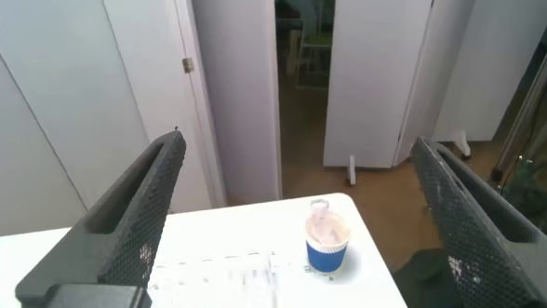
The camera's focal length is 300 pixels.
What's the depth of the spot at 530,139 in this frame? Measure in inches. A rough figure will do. 76 inches
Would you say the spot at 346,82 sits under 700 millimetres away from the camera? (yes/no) No
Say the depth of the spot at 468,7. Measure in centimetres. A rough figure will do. 145 centimetres
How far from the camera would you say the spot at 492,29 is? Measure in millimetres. 1542 millimetres
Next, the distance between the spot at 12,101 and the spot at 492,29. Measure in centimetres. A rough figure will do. 221 centimetres
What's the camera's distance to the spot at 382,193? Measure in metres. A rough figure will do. 1.65 metres
